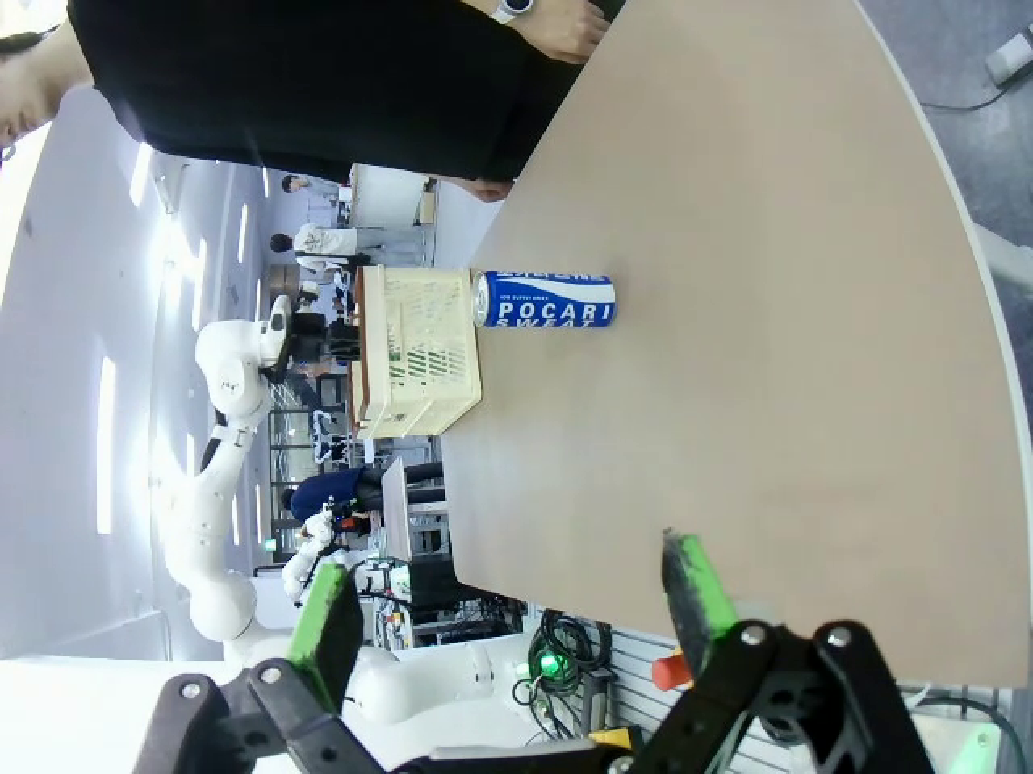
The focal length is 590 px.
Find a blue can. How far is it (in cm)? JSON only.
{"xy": [546, 302], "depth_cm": 51.4}
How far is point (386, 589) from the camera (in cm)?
324.9
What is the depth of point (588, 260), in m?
0.62
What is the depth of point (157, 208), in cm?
415.9
